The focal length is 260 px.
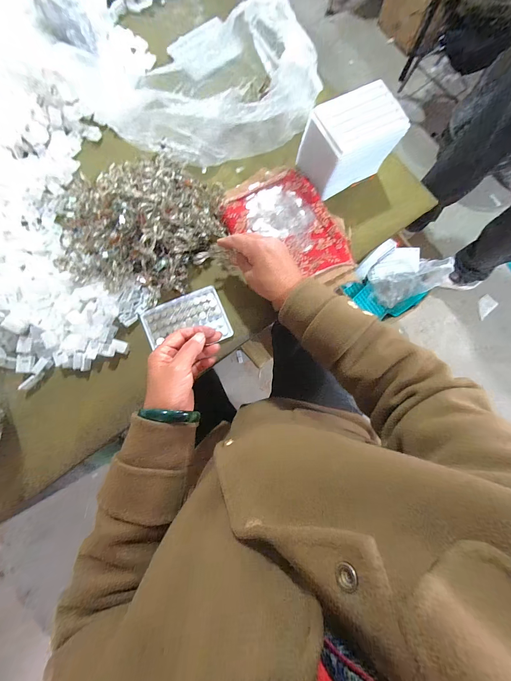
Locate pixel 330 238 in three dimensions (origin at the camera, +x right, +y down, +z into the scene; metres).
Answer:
(0.129, -0.174, 0.445)

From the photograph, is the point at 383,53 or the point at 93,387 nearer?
the point at 93,387

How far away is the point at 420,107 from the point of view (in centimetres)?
139.2

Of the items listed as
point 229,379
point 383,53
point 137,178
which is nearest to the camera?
point 137,178

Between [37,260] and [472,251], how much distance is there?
1.328 m

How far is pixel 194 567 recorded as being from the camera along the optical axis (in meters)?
0.218

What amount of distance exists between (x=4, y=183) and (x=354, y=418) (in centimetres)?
67.6

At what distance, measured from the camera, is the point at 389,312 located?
92.8 centimetres

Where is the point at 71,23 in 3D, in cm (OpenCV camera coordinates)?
(-31.3, -54.1, 44.4)

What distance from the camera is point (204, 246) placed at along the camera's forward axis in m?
0.441

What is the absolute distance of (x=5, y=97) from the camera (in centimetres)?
41.8

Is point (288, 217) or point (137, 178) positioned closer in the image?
point (137, 178)

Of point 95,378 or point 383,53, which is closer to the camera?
point 95,378

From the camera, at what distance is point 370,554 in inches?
4.88

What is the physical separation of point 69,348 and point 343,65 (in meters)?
1.846

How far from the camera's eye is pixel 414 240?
48.37 inches

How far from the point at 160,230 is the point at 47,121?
0.325m

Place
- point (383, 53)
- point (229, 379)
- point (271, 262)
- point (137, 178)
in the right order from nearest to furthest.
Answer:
point (271, 262), point (137, 178), point (229, 379), point (383, 53)

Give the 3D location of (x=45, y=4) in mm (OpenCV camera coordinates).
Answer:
(-345, -552, 427)

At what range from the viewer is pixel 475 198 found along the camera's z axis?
137.9 cm

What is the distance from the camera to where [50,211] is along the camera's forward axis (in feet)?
1.459

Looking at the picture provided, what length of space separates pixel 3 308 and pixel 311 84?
0.534 metres

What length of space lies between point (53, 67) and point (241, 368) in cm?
92.3
